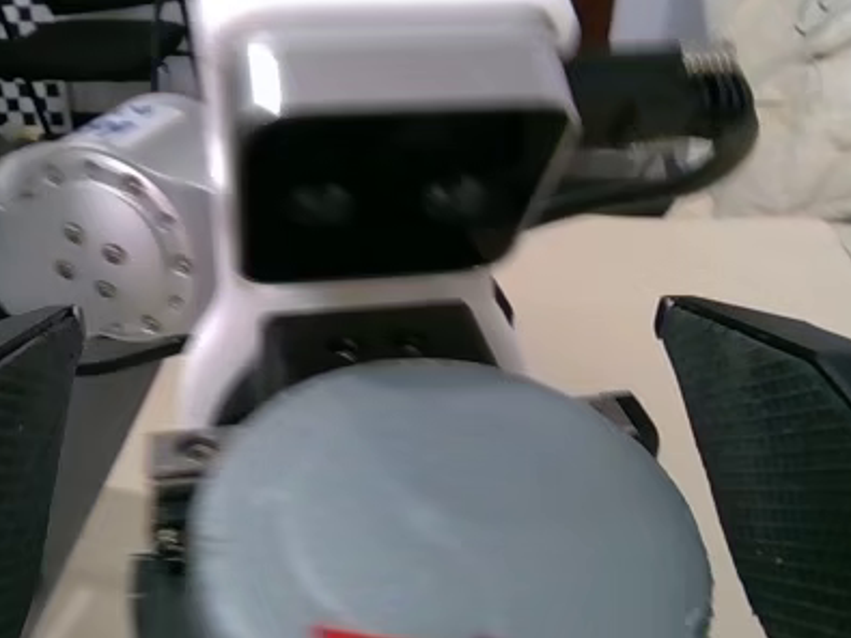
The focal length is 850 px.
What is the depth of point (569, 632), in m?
0.068
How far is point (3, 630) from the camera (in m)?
0.074
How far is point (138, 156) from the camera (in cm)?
22.3
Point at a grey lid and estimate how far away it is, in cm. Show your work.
Pixel: (449, 505)
Edge pixels: (192, 571), (707, 571)
Span in the image = 707 − 192 = 515 px
Real span ≈ 4.6 cm
Depth = focal length × real span / span in the image = 850 × 4.6 / 515 = 7.6 cm
